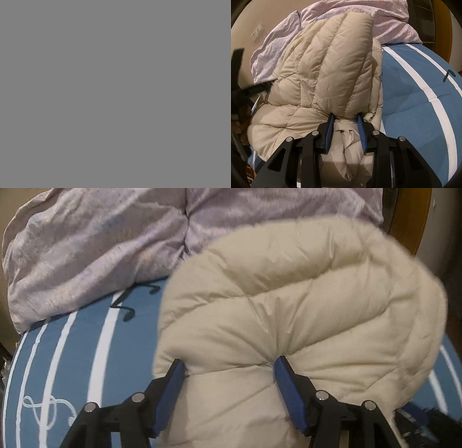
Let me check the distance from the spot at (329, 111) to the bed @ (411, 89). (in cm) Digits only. 15.8
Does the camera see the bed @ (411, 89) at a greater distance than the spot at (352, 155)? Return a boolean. True
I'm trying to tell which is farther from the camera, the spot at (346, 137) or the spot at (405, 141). spot at (346, 137)
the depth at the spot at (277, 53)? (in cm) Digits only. 36.0
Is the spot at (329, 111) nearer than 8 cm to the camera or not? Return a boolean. False
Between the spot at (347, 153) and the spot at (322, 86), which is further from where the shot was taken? spot at (322, 86)
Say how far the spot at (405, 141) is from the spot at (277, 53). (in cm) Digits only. 61.9
